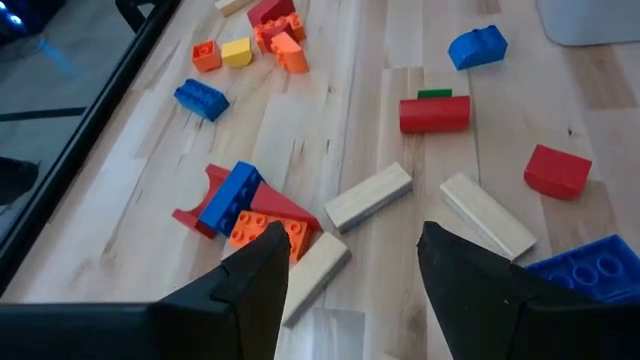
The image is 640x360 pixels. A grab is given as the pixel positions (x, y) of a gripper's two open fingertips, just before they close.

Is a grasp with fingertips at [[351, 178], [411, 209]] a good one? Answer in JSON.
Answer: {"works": true}

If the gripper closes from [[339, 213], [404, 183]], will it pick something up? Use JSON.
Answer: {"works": false, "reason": "too_narrow"}

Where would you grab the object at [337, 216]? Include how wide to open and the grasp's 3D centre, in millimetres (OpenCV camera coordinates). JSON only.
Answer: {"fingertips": [[355, 181], [385, 221]], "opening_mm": 47, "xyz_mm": [40, 15, 283]}

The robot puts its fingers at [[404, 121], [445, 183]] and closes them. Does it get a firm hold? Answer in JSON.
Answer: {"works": false, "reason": "finger_hits_object"}

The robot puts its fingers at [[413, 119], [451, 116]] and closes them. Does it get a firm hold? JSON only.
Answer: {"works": false, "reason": "too_narrow"}

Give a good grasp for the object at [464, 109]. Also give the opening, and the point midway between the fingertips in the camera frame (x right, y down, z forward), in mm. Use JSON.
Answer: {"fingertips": [[387, 122], [479, 112]], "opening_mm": 85, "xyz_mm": [105, -62, 310]}

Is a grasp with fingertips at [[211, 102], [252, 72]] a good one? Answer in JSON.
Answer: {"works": false, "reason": "finger_hits_object"}

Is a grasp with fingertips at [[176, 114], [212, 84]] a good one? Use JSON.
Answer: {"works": true}

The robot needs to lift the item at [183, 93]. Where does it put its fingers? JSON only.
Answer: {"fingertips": [[189, 123], [228, 89]]}

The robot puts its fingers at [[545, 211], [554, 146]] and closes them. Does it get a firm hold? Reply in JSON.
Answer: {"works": true}

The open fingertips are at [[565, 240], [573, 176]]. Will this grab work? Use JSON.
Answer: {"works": false, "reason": "finger_hits_object"}

